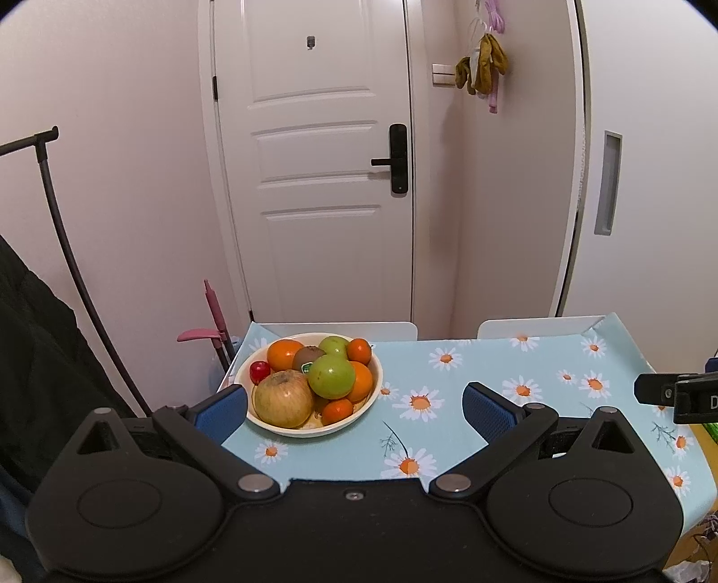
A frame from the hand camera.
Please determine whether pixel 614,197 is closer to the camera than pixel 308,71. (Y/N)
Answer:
Y
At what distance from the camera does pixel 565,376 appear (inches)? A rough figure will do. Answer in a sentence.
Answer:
The depth is 17 inches.
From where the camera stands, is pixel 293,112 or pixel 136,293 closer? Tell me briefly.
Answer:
Pixel 136,293, by the look of it.
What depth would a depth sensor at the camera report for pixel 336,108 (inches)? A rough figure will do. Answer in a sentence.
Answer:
That's 43 inches.
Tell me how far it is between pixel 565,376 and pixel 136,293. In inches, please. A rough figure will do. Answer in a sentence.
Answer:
It's about 41 inches.
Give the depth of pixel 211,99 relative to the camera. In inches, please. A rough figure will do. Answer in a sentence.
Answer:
Pixel 211,99 sits about 41 inches away.
